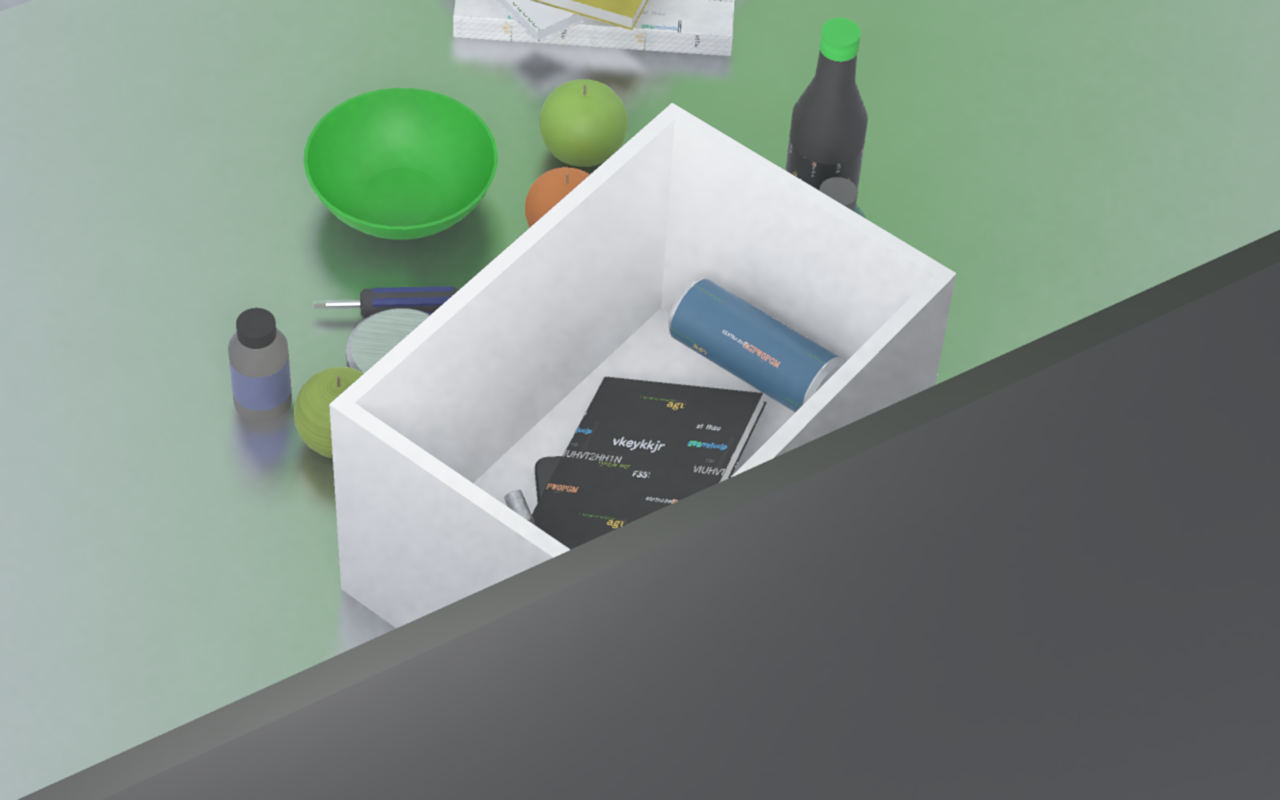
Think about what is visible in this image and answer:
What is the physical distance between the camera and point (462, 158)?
246.1cm

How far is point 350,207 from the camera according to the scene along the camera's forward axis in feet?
7.995

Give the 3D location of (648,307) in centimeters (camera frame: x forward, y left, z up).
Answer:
(236.8, -0.7, 7.4)

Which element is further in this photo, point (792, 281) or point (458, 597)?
point (792, 281)

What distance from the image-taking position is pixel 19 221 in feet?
7.947

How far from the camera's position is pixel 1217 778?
2.276m

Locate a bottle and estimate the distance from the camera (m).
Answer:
(259, 367), 2.252 m

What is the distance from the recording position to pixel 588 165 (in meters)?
2.466

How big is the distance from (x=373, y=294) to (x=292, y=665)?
13.37 inches

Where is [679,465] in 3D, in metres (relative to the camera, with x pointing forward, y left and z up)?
(2.223, -0.030, -0.049)

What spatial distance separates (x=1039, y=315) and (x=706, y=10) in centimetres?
41.3

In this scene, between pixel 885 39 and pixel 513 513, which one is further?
pixel 885 39

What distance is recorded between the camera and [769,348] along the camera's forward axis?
2.223 meters

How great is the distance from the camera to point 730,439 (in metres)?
2.224

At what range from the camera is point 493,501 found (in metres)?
1.991

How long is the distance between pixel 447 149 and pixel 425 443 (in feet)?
1.270

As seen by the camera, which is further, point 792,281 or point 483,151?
point 483,151

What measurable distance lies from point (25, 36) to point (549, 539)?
84.8 cm

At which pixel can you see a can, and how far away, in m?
(751, 344), 2.228 m
